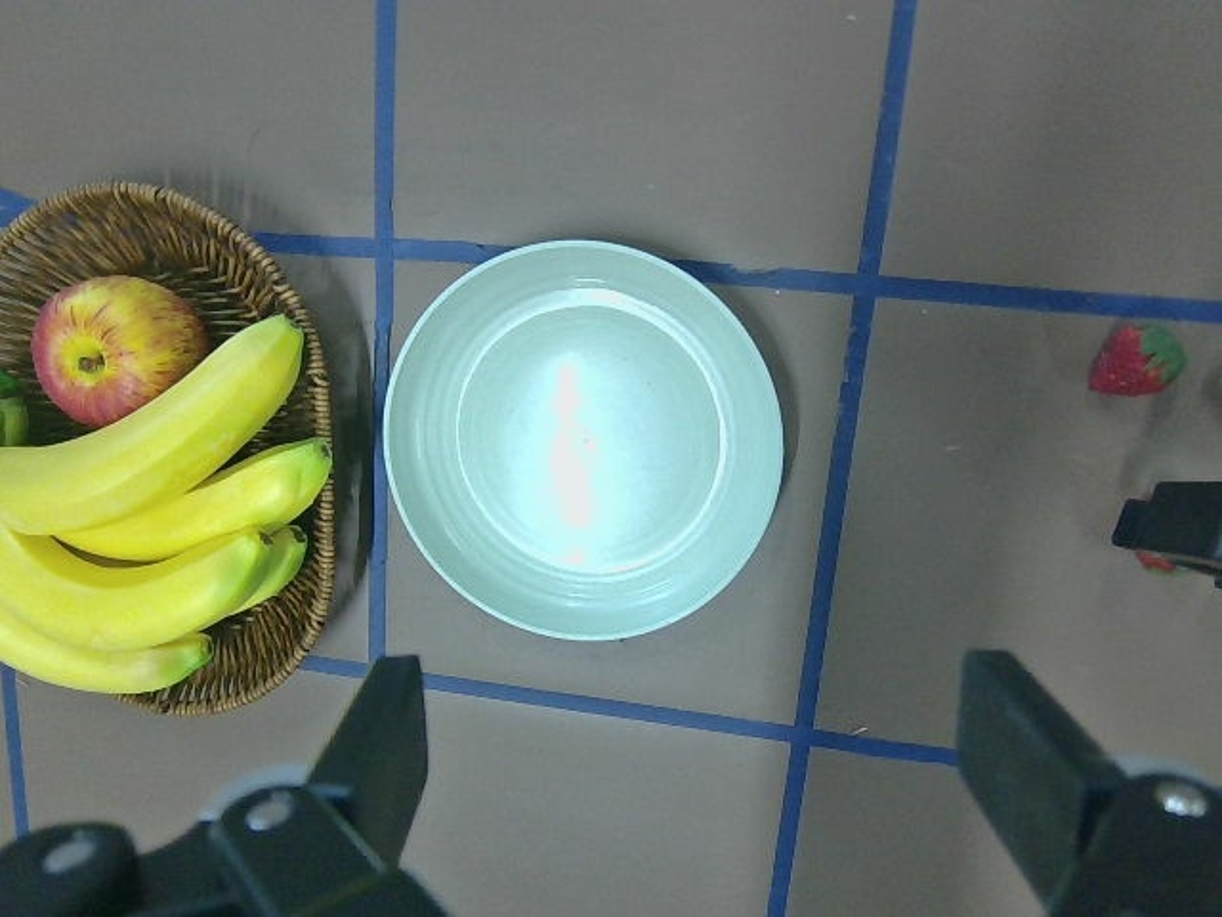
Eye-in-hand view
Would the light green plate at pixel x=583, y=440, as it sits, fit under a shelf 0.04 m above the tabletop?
Yes.
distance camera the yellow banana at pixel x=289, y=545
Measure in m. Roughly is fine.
Around 0.44 m.
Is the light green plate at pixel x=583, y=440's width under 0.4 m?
Yes.
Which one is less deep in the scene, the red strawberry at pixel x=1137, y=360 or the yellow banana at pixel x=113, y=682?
The red strawberry.
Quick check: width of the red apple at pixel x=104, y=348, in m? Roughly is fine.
Around 0.08 m.
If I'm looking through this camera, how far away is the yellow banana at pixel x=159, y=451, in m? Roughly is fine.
Around 0.40 m.
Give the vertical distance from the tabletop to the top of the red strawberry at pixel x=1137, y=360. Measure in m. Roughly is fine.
Around 0.03 m.
